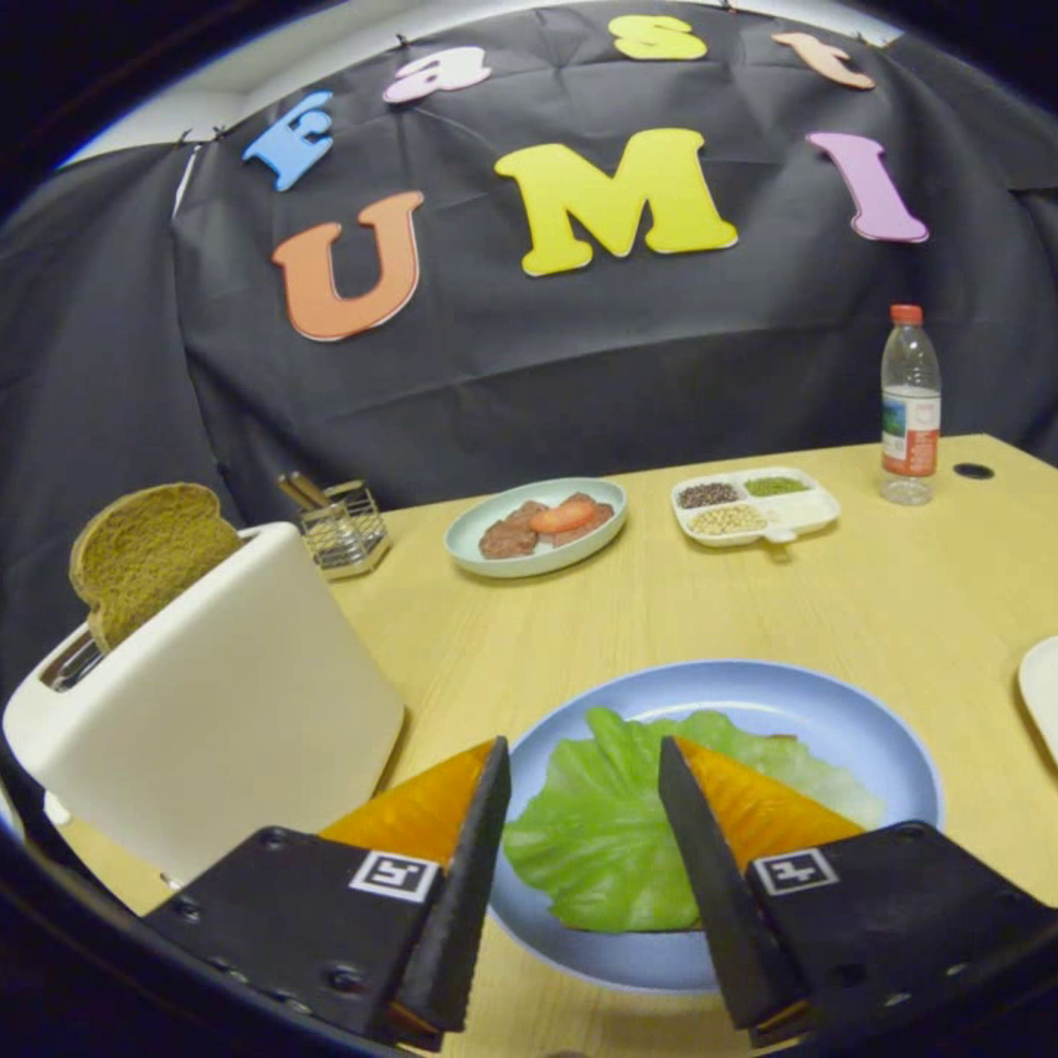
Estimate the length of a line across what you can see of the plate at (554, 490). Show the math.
Actual size ≈ 20.8 cm
Opposite edges: (450, 554), (626, 501)
Size in pixels = √((626 - 450)² + (554 - 501)²) = 184 px
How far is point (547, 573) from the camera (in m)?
0.45
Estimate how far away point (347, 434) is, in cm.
78.1
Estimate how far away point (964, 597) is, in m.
0.27
